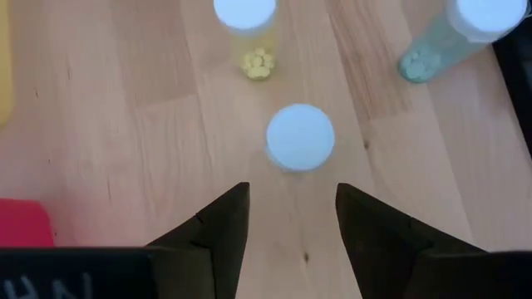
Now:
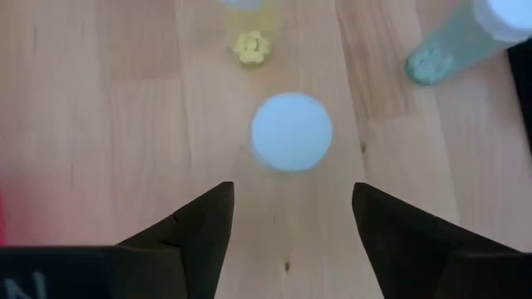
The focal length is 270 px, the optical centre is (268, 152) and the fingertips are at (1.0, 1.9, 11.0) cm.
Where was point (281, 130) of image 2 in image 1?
[290, 135]
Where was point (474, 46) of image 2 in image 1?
[454, 48]
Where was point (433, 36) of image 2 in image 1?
[420, 38]
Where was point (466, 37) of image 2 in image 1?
[447, 40]
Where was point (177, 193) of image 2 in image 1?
[201, 197]
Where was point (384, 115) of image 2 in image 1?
[383, 114]
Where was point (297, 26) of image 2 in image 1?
[296, 39]
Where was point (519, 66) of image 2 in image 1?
[506, 58]
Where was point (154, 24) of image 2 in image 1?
[169, 51]
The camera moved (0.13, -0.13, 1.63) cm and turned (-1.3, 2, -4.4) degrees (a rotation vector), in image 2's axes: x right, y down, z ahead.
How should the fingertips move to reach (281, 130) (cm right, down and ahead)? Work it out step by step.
In image 1: (290, 135)
Lens distortion: small
Without the rotation = (290, 135) rotated by (1.3, -2, 4.4) degrees = (282, 130)
Disparity in x = 282 - 281 = 1 px, too small to triangulate
Depth by eye: about 8.6 cm
Right of the camera = (x - centre x) * depth / focal length = (281 - 268) * 8.6 / 270 = 0.4 cm
Down from the camera = (y - centre y) * depth / focal length = (130 - 152) * 8.6 / 270 = -0.7 cm
From the fingertips = (right, down, depth) - fingertips = (0.4, -0.7, 8.6) - (1.0, 1.9, 11.0) = (-0.6, -2.6, -2.4) cm
Between the fingers? no
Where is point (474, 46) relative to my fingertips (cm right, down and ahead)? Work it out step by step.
In image 1: (454, 48)
Lens distortion: small
Without the rotation = (454, 48) rotated by (1.3, -2, 4.4) degrees = (449, 58)
Disparity in x = 449 - 474 = -25 px
Pixels from centre = 449 - 268 = 181 px
Depth = (focal length * move right - pixels from centre * move ahead) / disparity = (270 * 0.13 - 181 * 1.63) / (-25) = (35.1 - 295.03) / (-25) = -259.93 / (-25) = 10.4 cm
Right of the camera = (x - centre x) * depth / focal length = (474 - 268) * 10.4 / 270 = 7.9 cm
Down from the camera = (y - centre y) * depth / focal length = (46 - 152) * 10.4 / 270 = -4.1 cm
From the fingertips = (right, down, depth) - fingertips = (7.9, -4.1, 10.4) - (1.0, 1.9, 11.0) = (6.9, -6.0, -0.6) cm
Between the fingers? no
